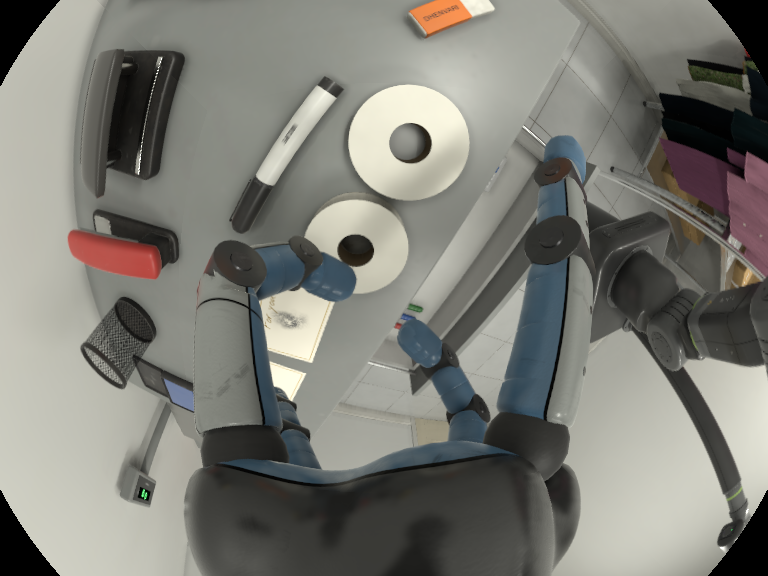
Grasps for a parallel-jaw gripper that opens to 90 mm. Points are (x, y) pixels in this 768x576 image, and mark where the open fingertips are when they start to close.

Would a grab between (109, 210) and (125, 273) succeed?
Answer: Yes

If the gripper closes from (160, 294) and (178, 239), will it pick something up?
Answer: No

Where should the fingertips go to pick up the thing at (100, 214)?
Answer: [[114, 208], [128, 277]]

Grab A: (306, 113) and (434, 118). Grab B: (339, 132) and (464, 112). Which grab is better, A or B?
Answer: B

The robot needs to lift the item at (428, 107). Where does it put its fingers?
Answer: [[406, 202], [441, 89]]

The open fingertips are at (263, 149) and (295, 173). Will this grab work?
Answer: Yes

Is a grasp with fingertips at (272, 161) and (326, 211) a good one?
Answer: No

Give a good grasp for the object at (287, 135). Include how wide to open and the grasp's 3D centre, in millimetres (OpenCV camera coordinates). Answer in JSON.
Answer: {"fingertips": [[261, 145], [300, 173]], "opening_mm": 38, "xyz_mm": [-76, -95, 166]}

